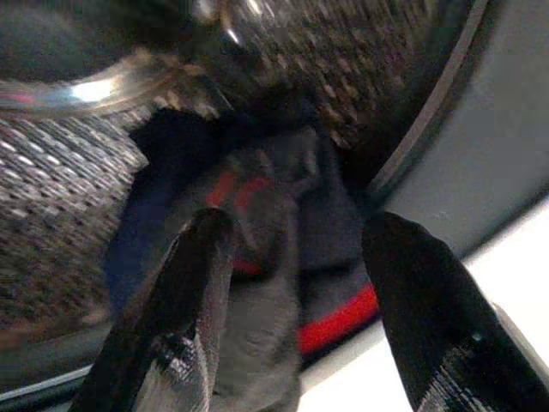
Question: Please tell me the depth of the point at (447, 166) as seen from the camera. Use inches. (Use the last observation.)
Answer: 6.5 inches.

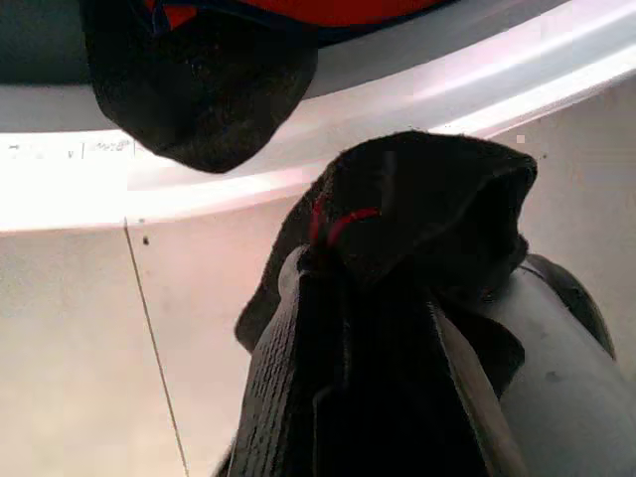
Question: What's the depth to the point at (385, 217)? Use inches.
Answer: The camera is 3.1 inches from the point at (385, 217).

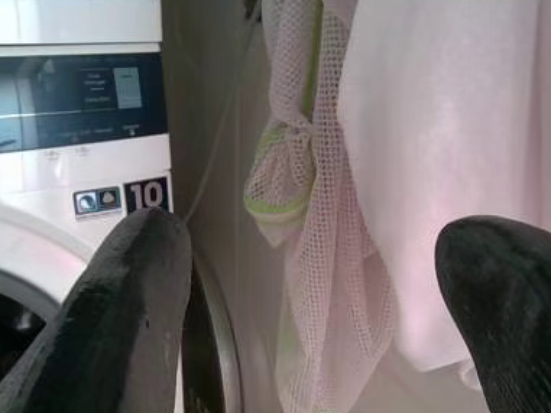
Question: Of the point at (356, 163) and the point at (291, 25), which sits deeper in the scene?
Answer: I'd go with the point at (291, 25).

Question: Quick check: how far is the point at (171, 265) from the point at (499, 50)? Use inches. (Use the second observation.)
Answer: They're about 14.8 inches apart.

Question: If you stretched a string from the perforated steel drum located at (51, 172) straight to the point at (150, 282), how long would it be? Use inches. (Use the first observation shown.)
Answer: Estimated: 15.0 inches.

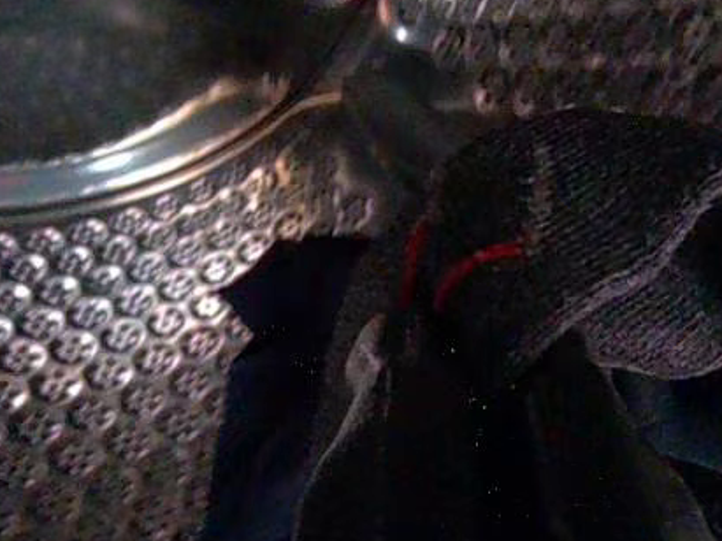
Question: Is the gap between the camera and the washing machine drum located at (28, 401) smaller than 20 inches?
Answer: yes

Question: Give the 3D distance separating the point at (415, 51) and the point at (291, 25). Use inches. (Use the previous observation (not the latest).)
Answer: Somewhere around 7.3 inches.

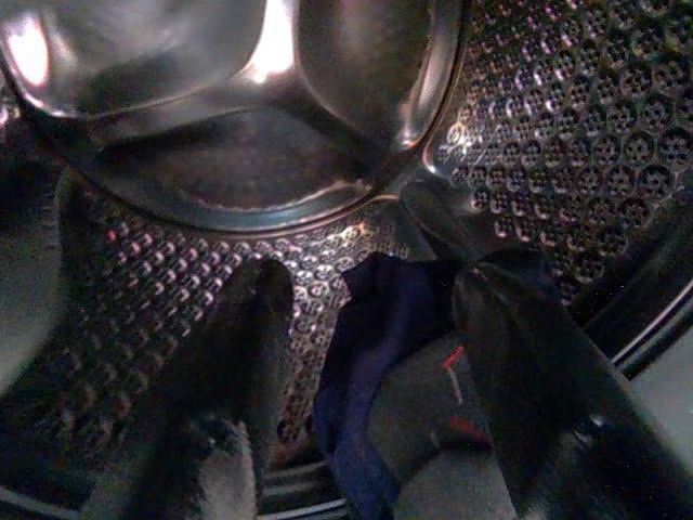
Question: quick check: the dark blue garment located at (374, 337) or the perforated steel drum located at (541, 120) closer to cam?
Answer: It's the dark blue garment.

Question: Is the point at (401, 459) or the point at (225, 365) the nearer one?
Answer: The point at (225, 365) is in front.

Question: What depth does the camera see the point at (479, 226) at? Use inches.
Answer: 16.6 inches.

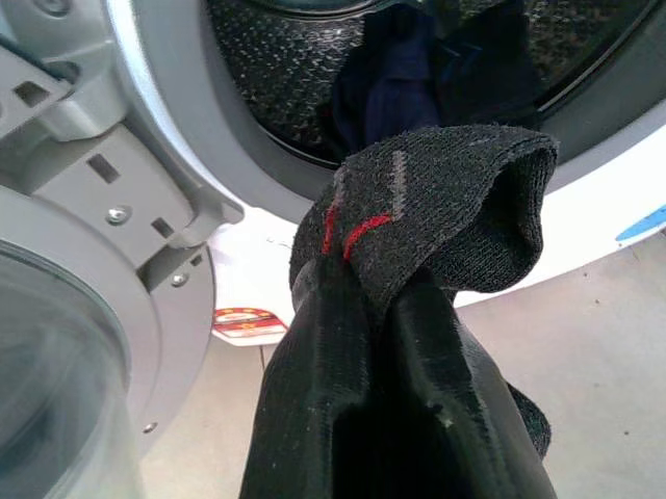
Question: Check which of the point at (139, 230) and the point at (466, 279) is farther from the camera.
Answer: It's the point at (139, 230).

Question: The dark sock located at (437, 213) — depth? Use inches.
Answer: Around 2.9 inches.

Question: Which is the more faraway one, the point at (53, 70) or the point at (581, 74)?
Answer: I'd go with the point at (581, 74).

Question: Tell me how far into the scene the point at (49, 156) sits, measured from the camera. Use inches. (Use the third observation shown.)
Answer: I'd say 21.8 inches.

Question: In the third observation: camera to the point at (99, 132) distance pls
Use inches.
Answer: It's roughly 22.7 inches from the lens.

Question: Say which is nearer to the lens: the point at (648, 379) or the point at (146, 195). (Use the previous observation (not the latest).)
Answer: The point at (648, 379), I think.

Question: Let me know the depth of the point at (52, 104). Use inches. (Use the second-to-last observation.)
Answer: Estimated at 15.9 inches.

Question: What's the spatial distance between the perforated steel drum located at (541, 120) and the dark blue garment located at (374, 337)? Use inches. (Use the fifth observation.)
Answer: Estimated: 9.6 inches.

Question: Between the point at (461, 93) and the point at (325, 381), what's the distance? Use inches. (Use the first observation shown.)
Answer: About 6.0 inches.

